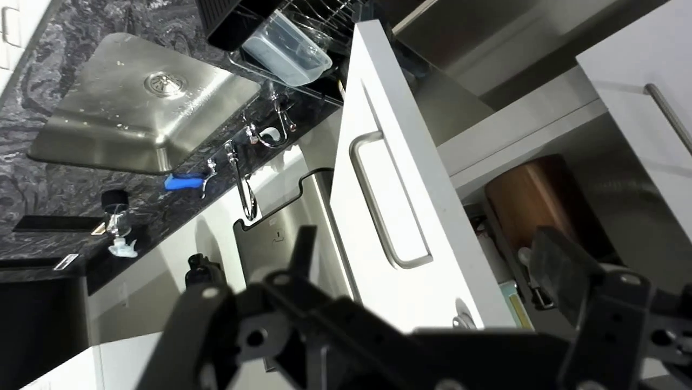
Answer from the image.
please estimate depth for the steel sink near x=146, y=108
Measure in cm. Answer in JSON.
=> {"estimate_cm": 129.4}
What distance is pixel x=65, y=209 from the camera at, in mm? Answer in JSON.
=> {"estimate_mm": 1479}
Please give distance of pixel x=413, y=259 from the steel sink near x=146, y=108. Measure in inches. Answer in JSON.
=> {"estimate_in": 50.4}
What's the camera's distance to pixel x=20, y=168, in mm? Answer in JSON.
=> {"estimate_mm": 1144}
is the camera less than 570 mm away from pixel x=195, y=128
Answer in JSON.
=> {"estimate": false}
